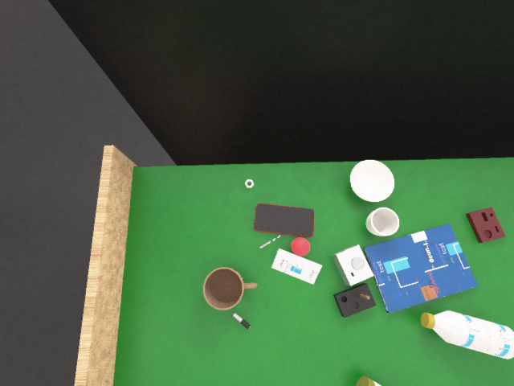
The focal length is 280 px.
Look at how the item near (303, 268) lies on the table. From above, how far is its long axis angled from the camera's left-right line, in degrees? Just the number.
21

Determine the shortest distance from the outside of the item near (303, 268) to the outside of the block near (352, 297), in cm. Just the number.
4.9

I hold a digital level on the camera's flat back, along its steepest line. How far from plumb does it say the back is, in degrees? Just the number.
75

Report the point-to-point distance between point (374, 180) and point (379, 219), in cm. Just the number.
10.2

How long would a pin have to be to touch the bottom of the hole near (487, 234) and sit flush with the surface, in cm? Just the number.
0.6

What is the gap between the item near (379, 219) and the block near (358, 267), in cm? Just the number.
4.5

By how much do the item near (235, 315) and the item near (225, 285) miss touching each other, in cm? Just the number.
2.0

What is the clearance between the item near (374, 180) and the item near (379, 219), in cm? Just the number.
1.9

